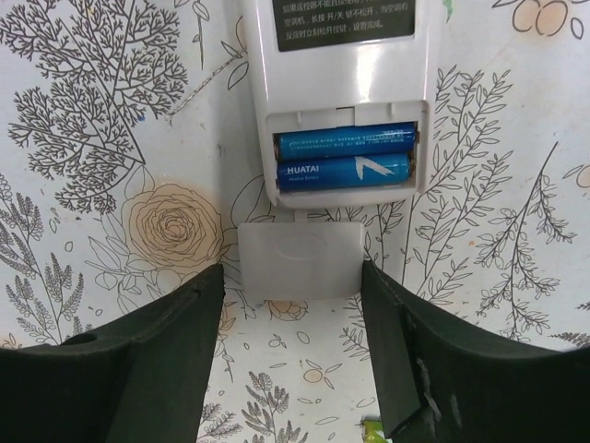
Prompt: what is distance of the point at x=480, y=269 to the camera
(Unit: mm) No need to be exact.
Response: 150 mm

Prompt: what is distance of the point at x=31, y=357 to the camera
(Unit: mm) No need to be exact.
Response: 43 mm

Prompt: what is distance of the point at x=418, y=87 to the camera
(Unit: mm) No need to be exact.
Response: 103 mm

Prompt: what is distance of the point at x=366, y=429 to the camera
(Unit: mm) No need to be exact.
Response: 190 mm

